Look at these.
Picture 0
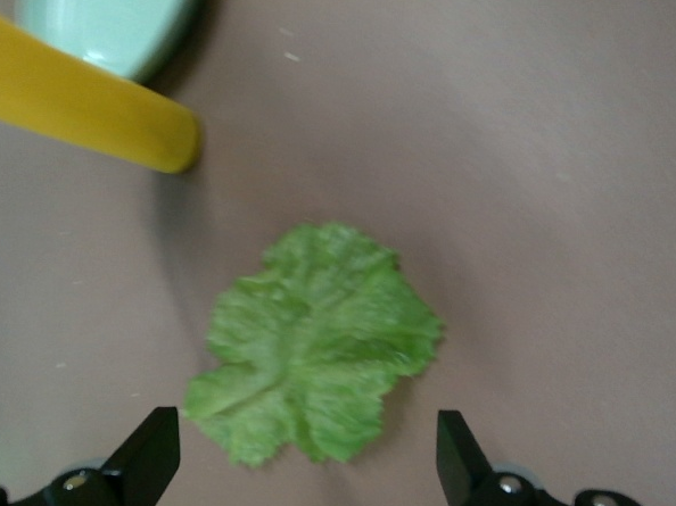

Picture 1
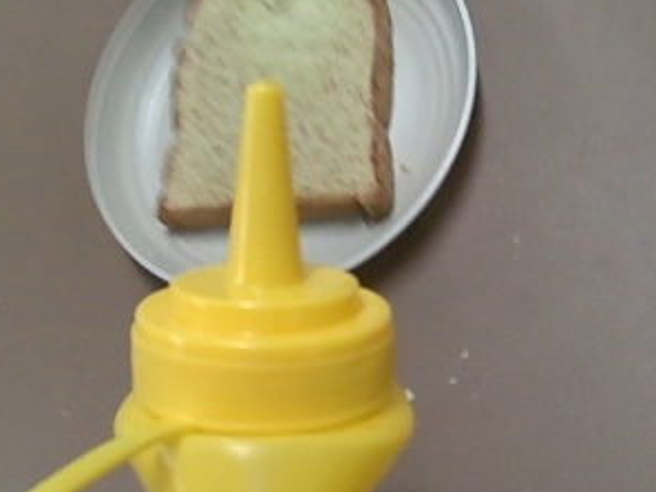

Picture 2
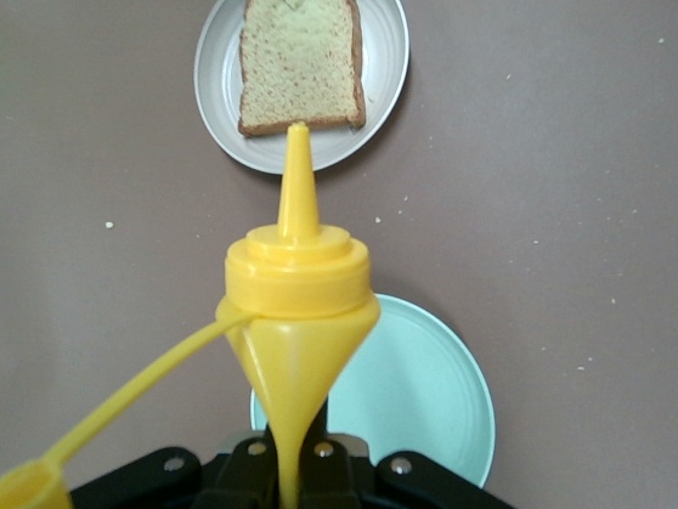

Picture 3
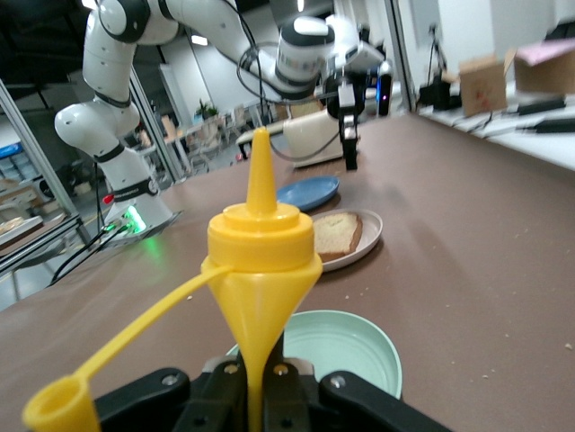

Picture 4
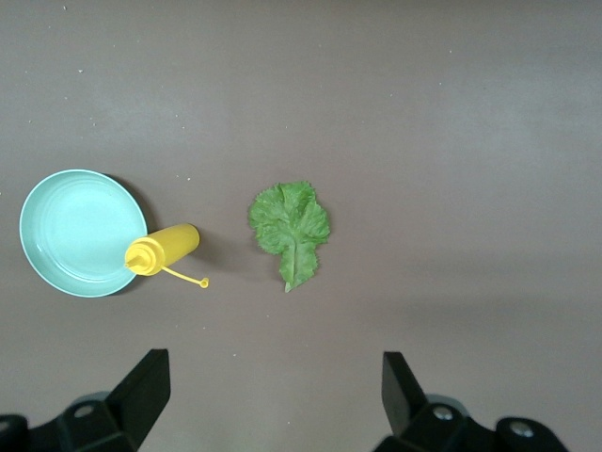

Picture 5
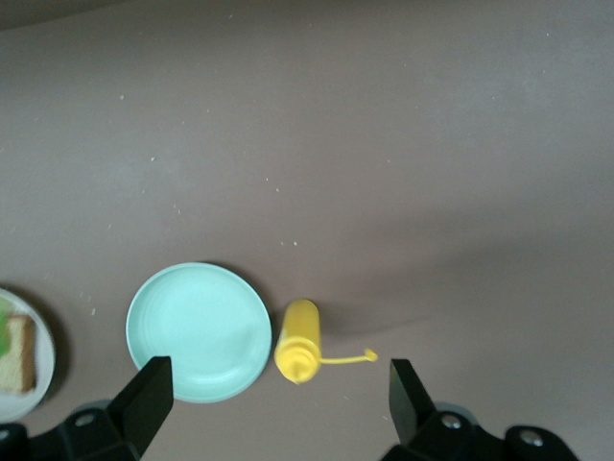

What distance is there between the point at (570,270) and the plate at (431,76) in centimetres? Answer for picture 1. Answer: Approximately 11.0 centimeters.
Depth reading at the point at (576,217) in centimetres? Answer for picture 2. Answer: The depth is 35.4 centimeters.
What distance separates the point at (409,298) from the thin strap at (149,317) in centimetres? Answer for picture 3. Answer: It's about 39.3 centimeters.
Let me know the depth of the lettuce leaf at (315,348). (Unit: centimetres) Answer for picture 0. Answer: 22.5 centimeters or so.
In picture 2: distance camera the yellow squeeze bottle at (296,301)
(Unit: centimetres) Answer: I'd say 10.5 centimeters.
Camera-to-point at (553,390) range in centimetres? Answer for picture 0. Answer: Its depth is about 18.4 centimeters.
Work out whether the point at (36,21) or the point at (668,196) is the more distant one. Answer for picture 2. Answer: The point at (36,21) is further.
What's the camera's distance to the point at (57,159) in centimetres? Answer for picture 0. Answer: About 37.0 centimeters from the camera.
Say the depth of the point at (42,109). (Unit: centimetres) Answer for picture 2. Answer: Depth: 51.7 centimeters.
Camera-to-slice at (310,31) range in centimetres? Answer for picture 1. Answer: Close to 41.4 centimeters.
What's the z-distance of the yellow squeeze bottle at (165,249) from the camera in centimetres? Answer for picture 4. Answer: Its depth is about 45.2 centimeters.
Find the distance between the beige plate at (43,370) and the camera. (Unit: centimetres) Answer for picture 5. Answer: Maybe 53.2 centimeters.
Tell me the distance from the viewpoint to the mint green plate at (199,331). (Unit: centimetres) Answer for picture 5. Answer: Estimated at 52.3 centimeters.
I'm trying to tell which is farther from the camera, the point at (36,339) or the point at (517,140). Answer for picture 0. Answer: The point at (36,339) is more distant.
